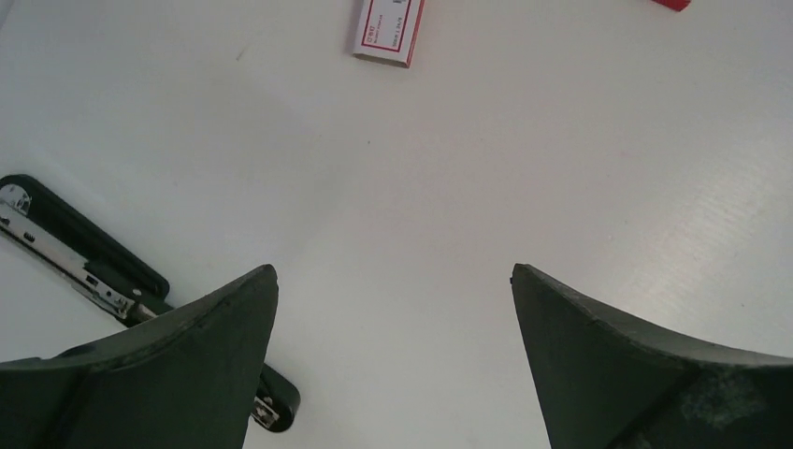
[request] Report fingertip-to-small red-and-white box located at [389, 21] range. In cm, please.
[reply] ~19 centimeters
